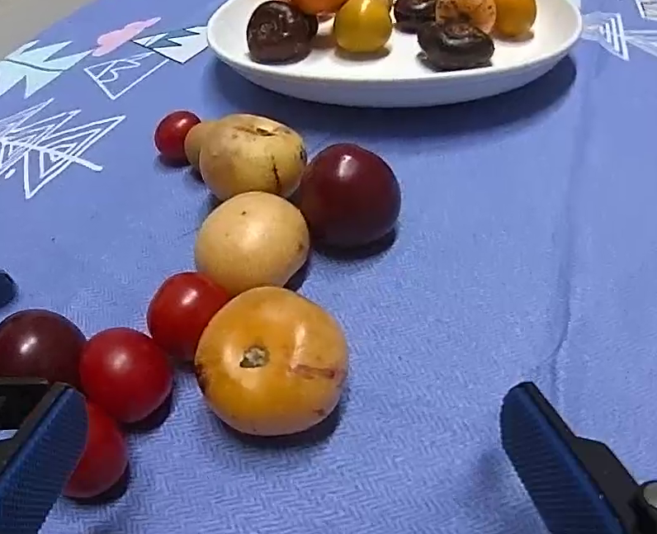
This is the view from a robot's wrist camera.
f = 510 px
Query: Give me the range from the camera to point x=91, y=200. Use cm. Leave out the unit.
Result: 25.0
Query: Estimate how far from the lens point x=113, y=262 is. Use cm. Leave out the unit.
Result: 21.5
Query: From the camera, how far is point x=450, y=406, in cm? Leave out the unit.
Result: 15.3
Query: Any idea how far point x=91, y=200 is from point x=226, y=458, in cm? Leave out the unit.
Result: 16.9
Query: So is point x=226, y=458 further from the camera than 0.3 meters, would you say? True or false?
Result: false
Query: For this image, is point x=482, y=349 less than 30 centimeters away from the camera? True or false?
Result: true
